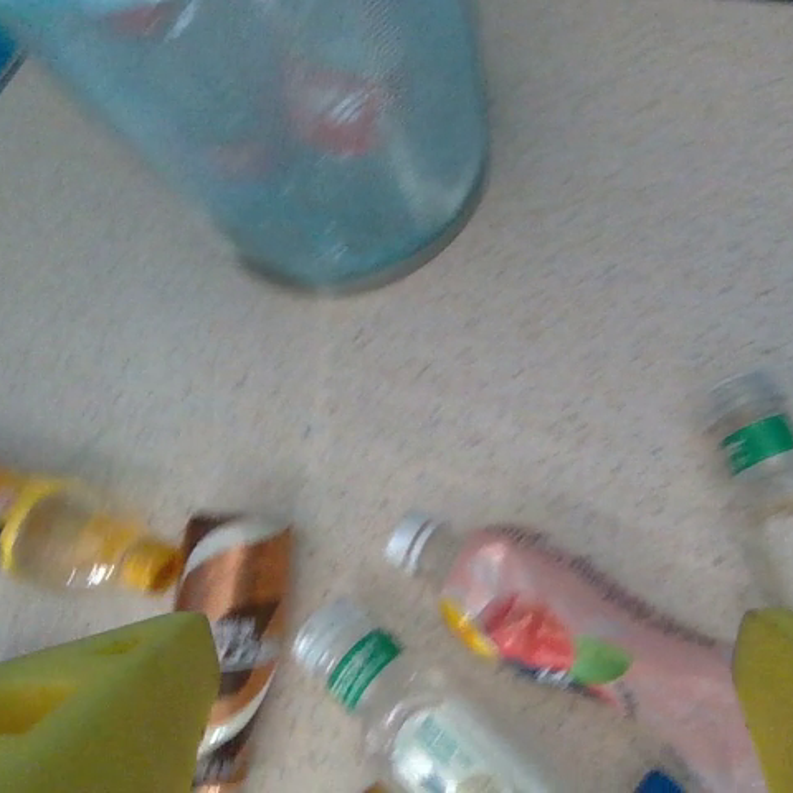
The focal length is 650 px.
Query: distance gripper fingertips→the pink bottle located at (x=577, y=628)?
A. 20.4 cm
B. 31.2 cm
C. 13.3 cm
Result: A. 20.4 cm
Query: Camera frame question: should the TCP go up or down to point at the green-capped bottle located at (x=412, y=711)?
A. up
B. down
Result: B. down
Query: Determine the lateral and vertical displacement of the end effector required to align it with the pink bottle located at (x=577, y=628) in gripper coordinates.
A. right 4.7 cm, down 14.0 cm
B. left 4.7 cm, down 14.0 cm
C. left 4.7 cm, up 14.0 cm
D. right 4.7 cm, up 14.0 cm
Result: A. right 4.7 cm, down 14.0 cm
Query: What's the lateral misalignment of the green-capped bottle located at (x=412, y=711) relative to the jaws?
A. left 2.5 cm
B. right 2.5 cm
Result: A. left 2.5 cm
